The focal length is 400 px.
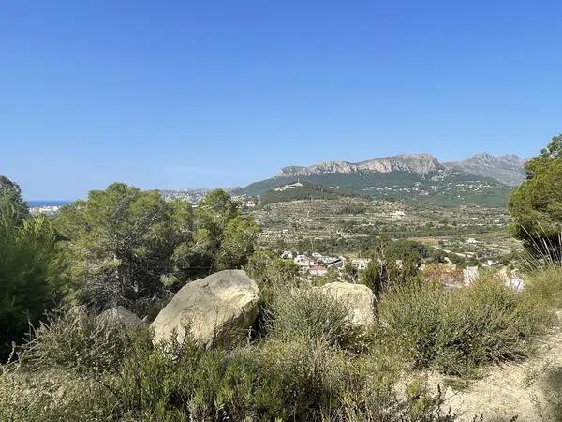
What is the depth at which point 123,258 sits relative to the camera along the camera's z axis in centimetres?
1506

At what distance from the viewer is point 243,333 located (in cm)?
466

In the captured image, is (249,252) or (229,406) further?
(249,252)

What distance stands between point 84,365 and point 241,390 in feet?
6.90

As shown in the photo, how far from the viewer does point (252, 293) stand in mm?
5055

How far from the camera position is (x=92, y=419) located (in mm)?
2260

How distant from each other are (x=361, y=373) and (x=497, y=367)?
2.25 metres

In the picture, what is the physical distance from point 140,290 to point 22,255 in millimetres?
9460

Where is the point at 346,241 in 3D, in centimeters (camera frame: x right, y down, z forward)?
(861, 403, 5253)

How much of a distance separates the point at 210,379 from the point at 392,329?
8.86 ft

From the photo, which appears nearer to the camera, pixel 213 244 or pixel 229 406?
pixel 229 406

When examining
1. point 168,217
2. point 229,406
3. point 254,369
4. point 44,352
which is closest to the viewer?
point 229,406

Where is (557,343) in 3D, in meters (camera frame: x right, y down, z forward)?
(3.34, 1.60, 4.79)

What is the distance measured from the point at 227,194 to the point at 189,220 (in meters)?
2.84

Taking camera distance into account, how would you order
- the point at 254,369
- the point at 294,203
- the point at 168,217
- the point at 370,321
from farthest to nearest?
the point at 294,203 → the point at 168,217 → the point at 370,321 → the point at 254,369

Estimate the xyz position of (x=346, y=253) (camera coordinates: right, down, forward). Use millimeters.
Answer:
(6982, 4571, 42594)

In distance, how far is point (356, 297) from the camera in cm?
543

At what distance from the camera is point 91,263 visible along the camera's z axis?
47.4 feet

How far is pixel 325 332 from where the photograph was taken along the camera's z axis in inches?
170

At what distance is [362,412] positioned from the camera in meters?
2.48

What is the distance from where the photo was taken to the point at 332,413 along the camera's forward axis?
260 centimetres

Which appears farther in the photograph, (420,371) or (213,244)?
(213,244)

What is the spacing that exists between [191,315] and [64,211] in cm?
1358
